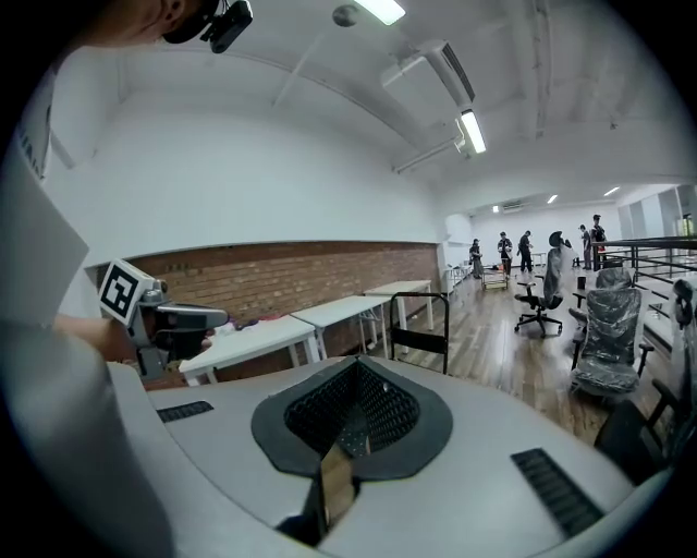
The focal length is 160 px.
The spot at pixel (430, 180) is how far from the camera? Give it in metres.

about 3.65 m

Which object, the spot at pixel (217, 250) or the spot at pixel (468, 192), has more distance to the camera?

the spot at pixel (468, 192)

Of the spot at pixel (456, 303) and the spot at pixel (239, 160), which sits deeper in the scene?

the spot at pixel (456, 303)

How far is it from the spot at pixel (316, 156) over to the spot at pixel (468, 192)? Give it in metres.

about 3.43 m

Depth of the spot at pixel (289, 165) from the viewer? Give it in metres.

about 1.45 m

Straight-line distance, the spot at pixel (289, 165) to the spot at pixel (456, 303)? Give it in metres.

about 3.83 m

Any idea how far the spot at pixel (239, 160) is from the spot at pixel (430, 180)? Give it in metres.

about 4.19 m

